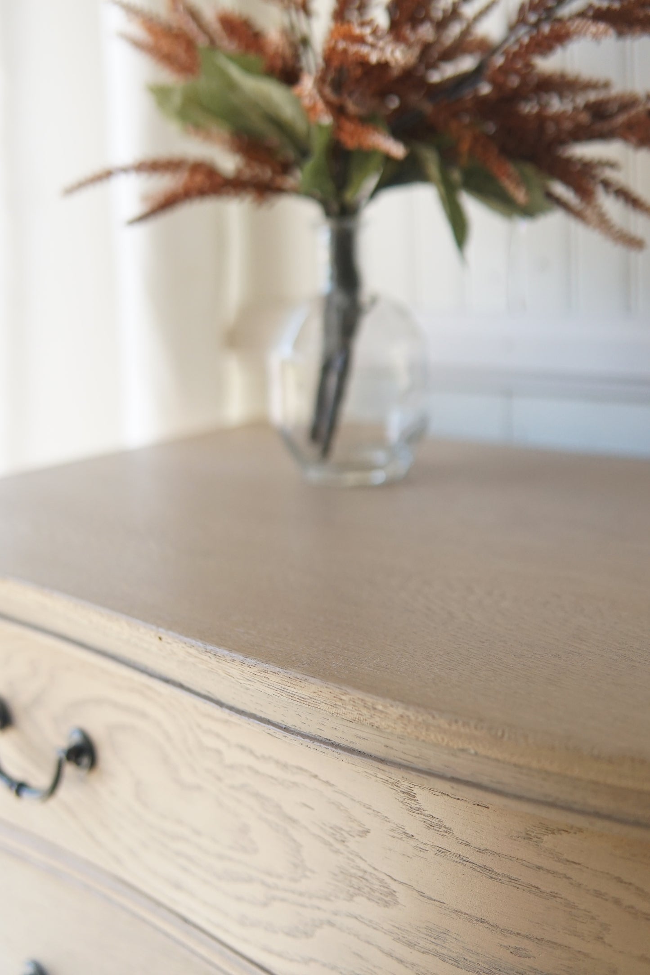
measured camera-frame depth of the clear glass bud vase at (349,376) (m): 0.990
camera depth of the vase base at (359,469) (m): 1.012
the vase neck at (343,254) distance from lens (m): 0.975
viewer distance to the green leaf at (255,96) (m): 0.910
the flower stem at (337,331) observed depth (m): 0.979
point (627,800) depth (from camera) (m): 0.641
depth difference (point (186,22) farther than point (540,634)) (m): 0.231
